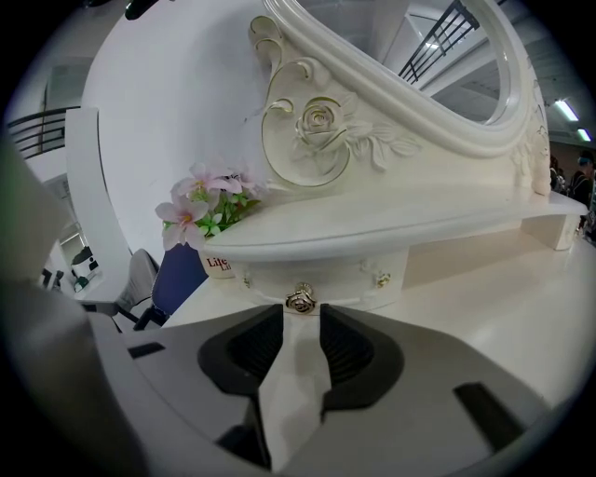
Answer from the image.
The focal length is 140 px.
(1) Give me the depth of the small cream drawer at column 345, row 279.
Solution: about 10.4 cm
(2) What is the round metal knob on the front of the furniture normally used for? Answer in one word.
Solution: Pulling
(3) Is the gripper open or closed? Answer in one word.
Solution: Open
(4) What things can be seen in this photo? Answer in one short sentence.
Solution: There is a white dressing table with a mirror and a drawer, pink flowers in a pot, a chair, railings, ceiling lights and a gripper.
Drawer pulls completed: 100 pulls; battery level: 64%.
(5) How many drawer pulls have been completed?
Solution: 100 pulls have been completed.
